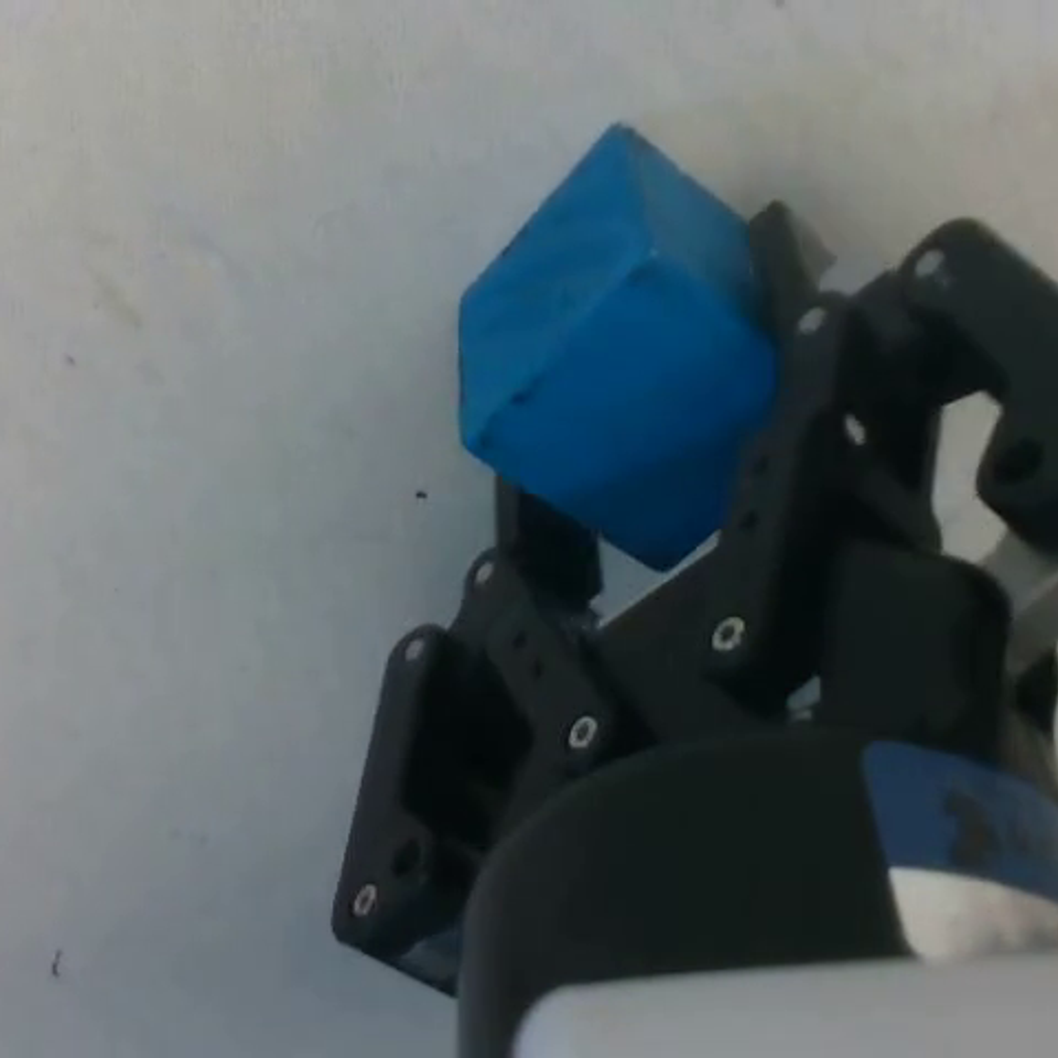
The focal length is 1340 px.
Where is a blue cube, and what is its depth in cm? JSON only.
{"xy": [616, 351], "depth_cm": 22.0}
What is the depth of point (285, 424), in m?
0.286
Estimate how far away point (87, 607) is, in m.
0.318
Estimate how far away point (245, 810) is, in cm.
37.0
